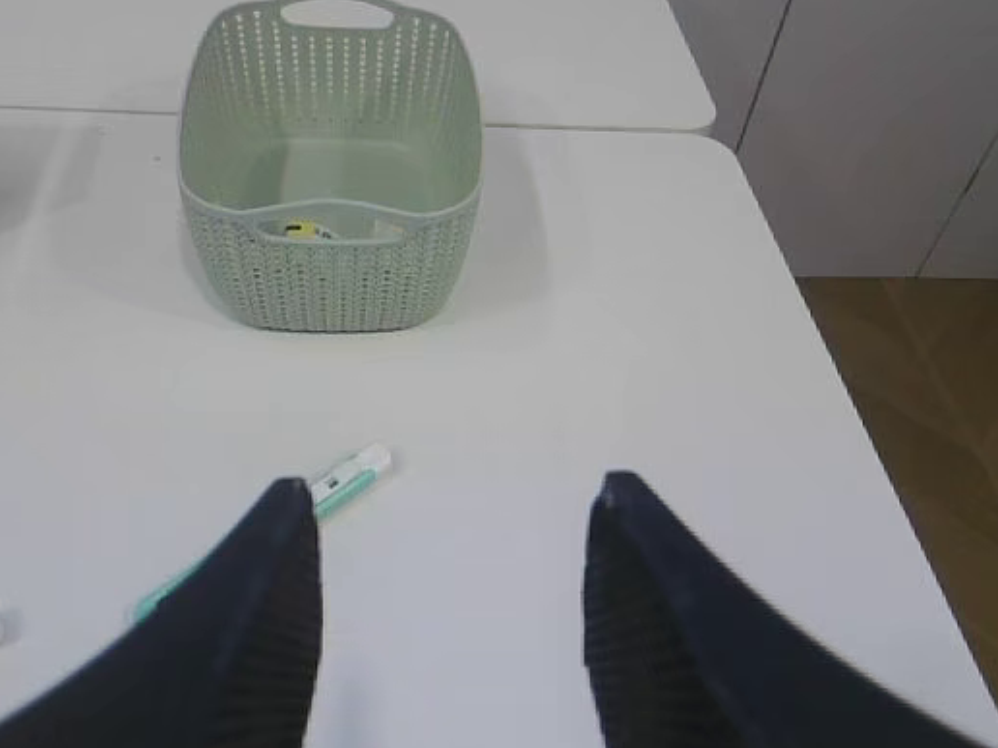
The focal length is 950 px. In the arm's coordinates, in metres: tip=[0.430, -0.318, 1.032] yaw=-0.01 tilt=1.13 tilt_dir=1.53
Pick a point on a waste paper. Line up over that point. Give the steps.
Waste paper: at (302, 229)
Where the gripper would land: below the image
Error right in the image ~ -0.046 m
Error up in the image ~ 0.248 m
Image right, in the arm's axes = (cos(yaw), sin(yaw)) = (cos(-0.01), sin(-0.01)) = (1.000, -0.010)
Image up, in the arm's axes = (-sin(yaw), cos(yaw)) = (0.010, 1.000)
Move = error right * image right + error up * image up = -0.046 * (1.000, -0.010) + 0.248 * (0.010, 1.000) = (-0.044, 0.248) m
New position = tip + move = (0.430, -0.318) + (-0.044, 0.248) = (0.386, -0.070) m
Length of the move = sqrt((-0.044)**2 + 0.248**2) = 0.252 m
Lined up to begin with (within 0.02 m)? 0.252 >= 0.02, so no
